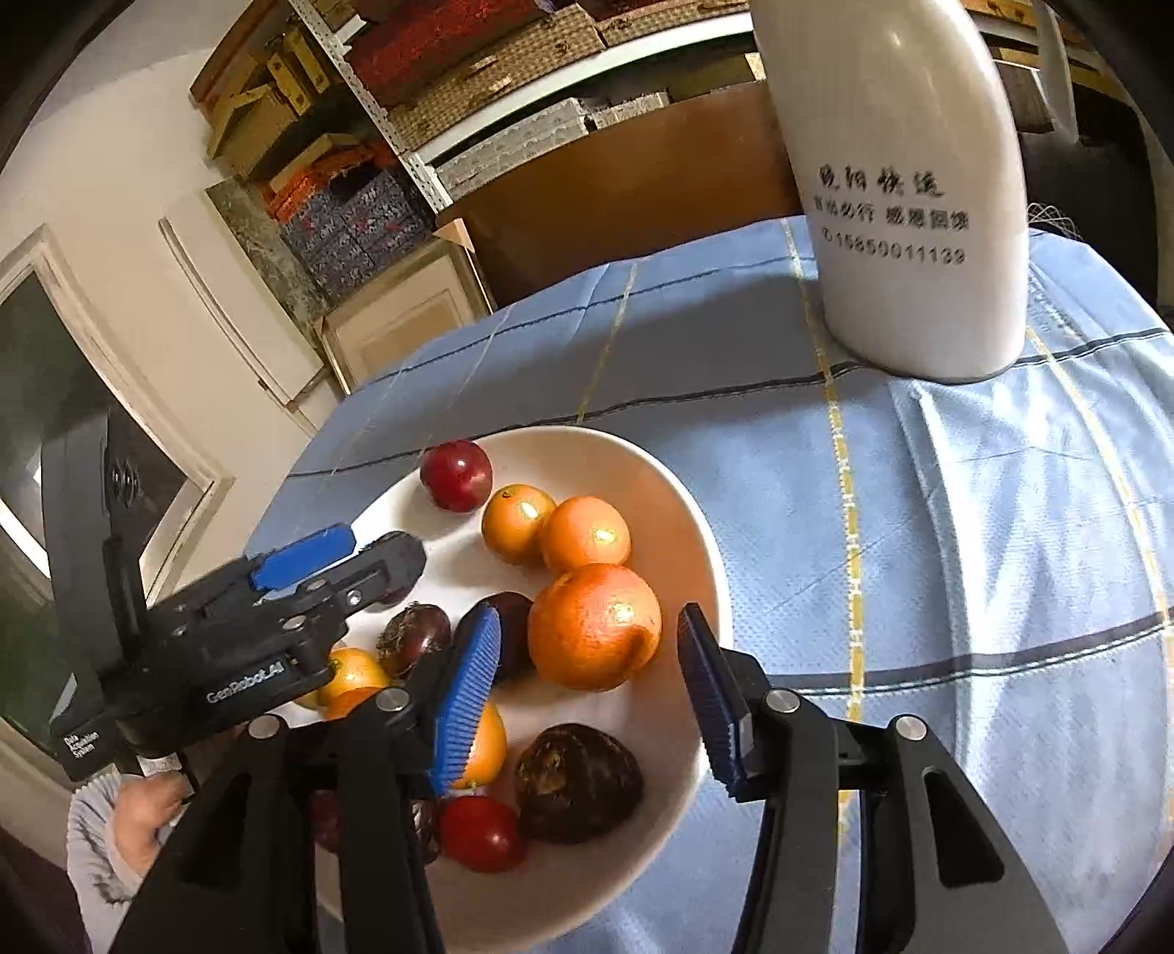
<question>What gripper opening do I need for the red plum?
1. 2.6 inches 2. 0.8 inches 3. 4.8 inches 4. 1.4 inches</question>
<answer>4.</answer>
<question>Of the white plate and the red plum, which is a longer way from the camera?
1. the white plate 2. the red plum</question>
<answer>2.</answer>
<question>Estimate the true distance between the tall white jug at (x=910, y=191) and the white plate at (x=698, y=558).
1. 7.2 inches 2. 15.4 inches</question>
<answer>1.</answer>
